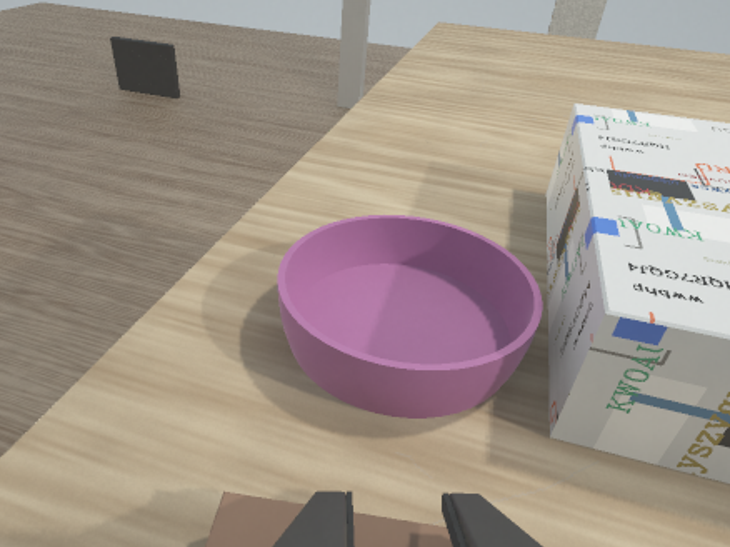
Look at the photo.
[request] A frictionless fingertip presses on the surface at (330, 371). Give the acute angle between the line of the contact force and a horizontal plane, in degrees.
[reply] 7
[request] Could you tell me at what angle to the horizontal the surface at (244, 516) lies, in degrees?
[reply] 0
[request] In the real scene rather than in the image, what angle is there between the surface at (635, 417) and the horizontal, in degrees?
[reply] 90
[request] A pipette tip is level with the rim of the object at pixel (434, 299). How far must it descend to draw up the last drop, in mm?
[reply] 22
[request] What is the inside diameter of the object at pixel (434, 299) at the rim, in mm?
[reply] 88
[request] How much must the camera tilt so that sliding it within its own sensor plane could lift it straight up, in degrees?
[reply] 34
